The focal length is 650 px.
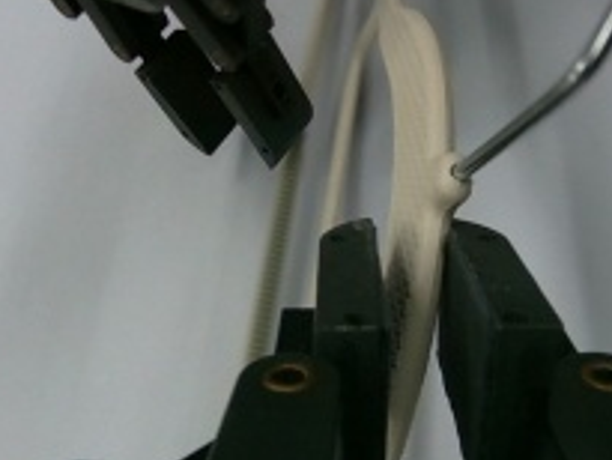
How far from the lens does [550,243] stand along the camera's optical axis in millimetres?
187

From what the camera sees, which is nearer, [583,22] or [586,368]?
[586,368]

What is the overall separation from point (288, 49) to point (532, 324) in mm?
217

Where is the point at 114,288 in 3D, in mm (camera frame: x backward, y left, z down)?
(-256, 73, 22)

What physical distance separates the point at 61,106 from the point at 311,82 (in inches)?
5.45

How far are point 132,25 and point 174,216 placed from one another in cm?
7.5

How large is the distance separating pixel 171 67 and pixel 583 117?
0.136m

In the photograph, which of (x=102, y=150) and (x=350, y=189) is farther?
(x=102, y=150)

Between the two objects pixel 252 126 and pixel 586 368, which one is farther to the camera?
pixel 252 126

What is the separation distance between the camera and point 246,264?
232mm

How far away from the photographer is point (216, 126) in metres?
0.237

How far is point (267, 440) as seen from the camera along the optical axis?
0.062 m

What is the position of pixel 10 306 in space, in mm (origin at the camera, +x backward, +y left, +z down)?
(-277, 121, 31)

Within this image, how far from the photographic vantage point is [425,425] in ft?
0.591

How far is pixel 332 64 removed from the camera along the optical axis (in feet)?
0.843

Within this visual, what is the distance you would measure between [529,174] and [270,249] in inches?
3.53

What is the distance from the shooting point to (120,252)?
26.3 centimetres

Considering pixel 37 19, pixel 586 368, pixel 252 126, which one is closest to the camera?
pixel 586 368

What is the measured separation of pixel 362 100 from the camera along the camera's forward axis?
0.242 metres

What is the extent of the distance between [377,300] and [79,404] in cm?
18.7

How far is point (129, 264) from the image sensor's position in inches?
10.13

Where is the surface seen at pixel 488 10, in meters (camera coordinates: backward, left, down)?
(-0.235, -0.068, -0.081)

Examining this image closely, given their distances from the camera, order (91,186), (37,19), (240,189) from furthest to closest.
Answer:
(37,19)
(91,186)
(240,189)
